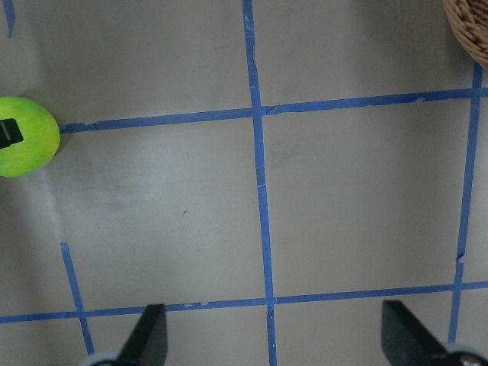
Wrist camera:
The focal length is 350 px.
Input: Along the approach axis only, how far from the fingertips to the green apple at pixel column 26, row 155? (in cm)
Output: Approx. 18.6 cm.
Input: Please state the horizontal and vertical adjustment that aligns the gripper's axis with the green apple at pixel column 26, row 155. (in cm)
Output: Left by 22.2 cm, then up by 6.3 cm.
